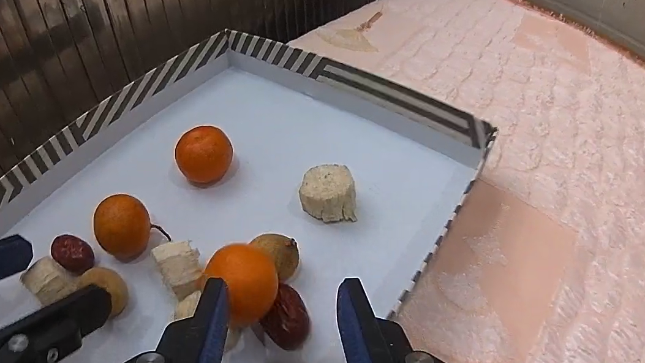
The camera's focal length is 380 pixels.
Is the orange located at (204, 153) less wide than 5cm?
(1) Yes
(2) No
(1)
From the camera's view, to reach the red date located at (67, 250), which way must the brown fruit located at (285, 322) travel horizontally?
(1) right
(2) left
(2)
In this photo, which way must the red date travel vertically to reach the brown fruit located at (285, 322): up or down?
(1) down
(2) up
(1)
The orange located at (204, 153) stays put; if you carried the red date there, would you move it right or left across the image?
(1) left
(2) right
(2)
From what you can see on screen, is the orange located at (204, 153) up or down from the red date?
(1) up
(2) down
(1)
